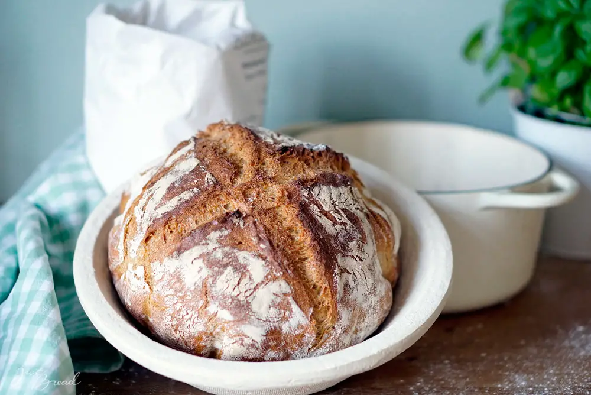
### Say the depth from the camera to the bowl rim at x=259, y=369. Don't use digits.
four hundred seventy-five millimetres

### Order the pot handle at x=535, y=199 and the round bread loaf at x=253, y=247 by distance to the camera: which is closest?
the round bread loaf

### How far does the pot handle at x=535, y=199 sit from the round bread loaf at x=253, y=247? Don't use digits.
two hundred thirty-nine millimetres

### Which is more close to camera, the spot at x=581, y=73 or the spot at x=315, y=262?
the spot at x=315, y=262

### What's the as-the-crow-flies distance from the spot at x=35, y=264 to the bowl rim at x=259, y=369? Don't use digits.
two hundred one millimetres

